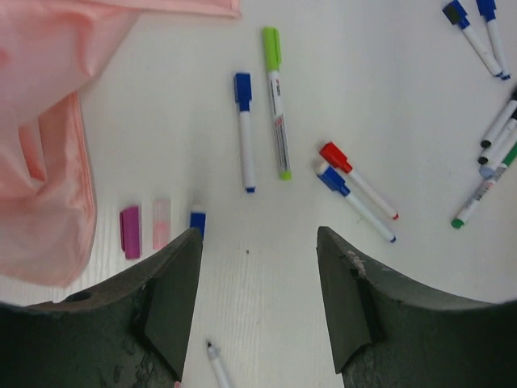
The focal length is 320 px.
(1) Is the purple cap at 130,216 still farther away than 10 centimeters along the line the tool tip is pointing? Write 1 for yes and 0 for no.
Solution: 0
(2) Fingertips to the blue-capped pen at 243,78, what's the distance? (in centimeters) Number only.
Solution: 17.3
(3) Which way, and how far, should the hand shift sideways to be centered on the purple cap at 130,216? (in centimeters) Number only. Count right as positive.
Solution: -10.1
